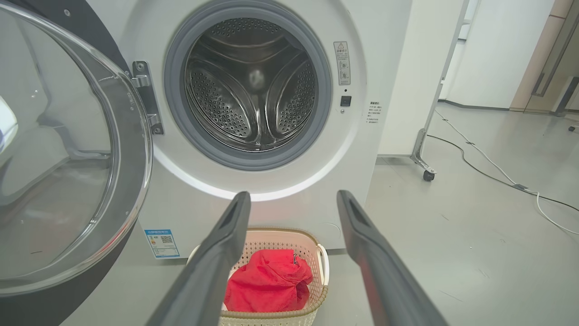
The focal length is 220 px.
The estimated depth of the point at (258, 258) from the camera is 54.9 cm.
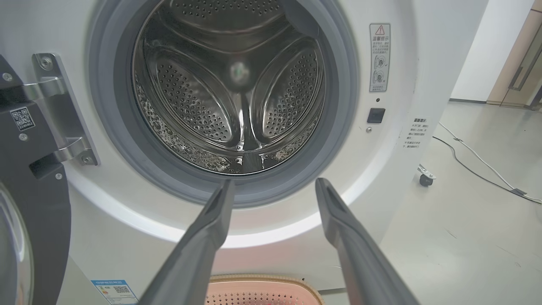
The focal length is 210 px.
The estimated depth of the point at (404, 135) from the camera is 27.6 cm.
